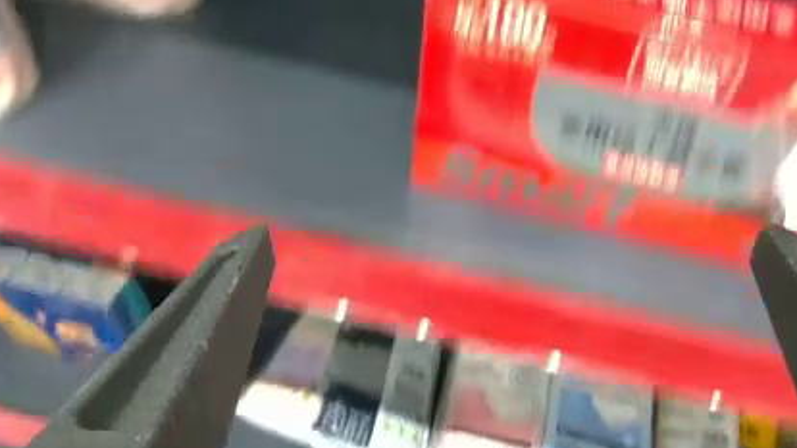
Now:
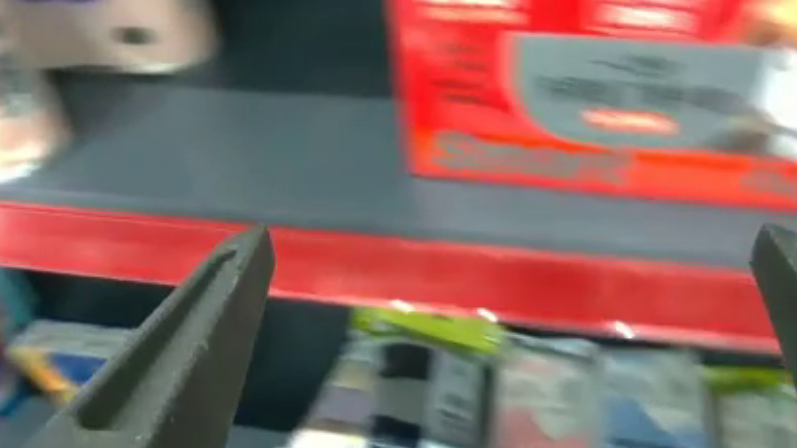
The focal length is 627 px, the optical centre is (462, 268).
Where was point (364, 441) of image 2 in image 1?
[320, 405]
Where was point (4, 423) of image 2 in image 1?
out of view
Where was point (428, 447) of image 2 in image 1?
[380, 416]
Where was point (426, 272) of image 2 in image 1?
[416, 292]
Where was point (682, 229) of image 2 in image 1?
[674, 282]
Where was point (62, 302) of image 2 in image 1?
hidden
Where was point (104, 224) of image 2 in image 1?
[78, 192]
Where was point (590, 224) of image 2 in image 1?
[585, 263]
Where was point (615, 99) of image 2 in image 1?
[632, 148]
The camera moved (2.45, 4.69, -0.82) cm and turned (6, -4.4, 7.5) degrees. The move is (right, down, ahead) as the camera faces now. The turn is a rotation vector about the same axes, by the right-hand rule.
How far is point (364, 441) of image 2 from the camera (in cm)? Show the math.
Same point in image 1: (320, 405)
Lens distortion: small
Corrected for the turn = (320, 405) rotated by (-6, 4.4, -7.5) degrees = (390, 488)
Parallax in y = 488 - 441 = 47 px
Pixels from centre = 488 - 268 = 220 px
Depth = (focal length * move down - pixels from centre * move ahead) / parallax = (627 * 4.69 - 220 * (-0.82)) / 47 = (2940.63 - (-180.4)) / 47 = 3121.03 / 47 = 66.4 cm
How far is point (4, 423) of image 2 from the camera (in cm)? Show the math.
Same point in image 1: out of view, so can't triangulate
Depth by eye ≈ 75.1 cm
